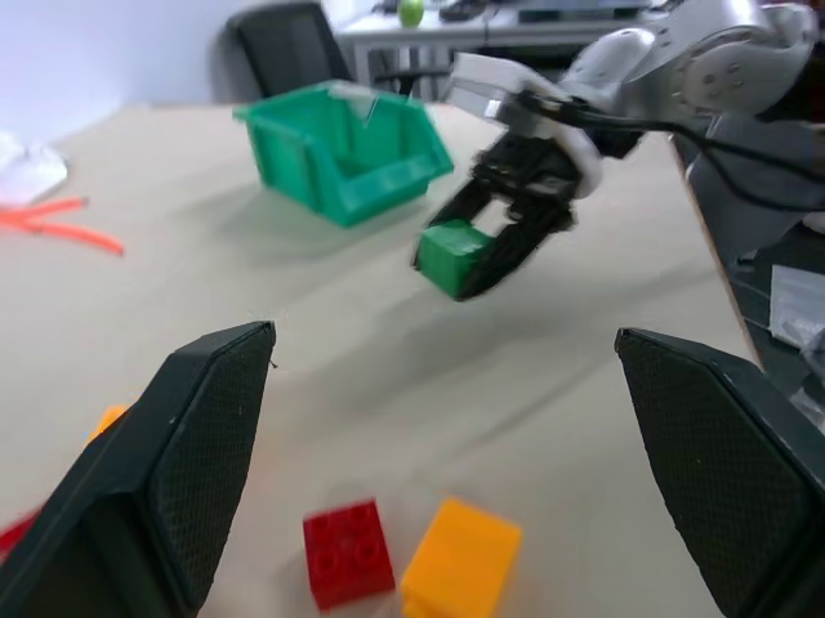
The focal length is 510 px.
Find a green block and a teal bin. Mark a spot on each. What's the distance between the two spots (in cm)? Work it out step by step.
Green block: at (454, 255), depth ≈ 30.4 cm
Teal bin: at (342, 147), depth ≈ 54.8 cm
Gap across the image ≈ 17.5 cm
Depth gap = 54.8 - 30.4 = 24.4 cm
Distance = sqrt(gap across the image^2 + depth gap^2) = sqrt(17.5^2 + 24.4^2) = 30.0 cm
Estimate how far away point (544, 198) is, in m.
0.294
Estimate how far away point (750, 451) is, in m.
0.065
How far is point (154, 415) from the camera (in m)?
0.064
